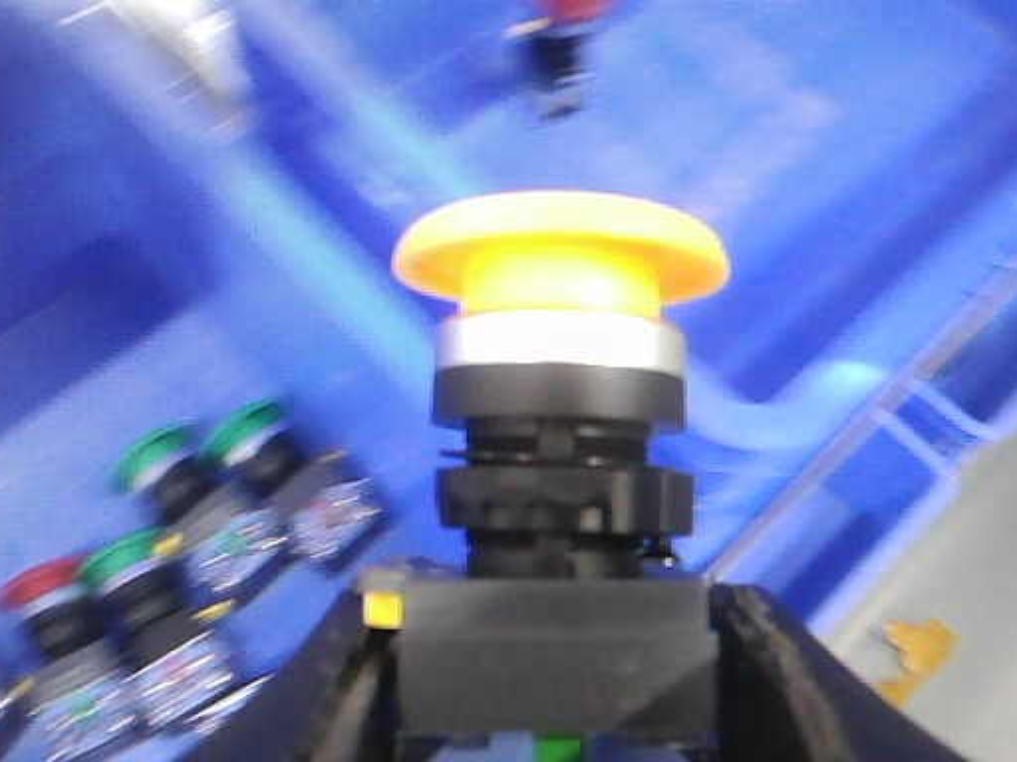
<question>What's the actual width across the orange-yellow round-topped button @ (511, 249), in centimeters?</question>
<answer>1.1 cm</answer>
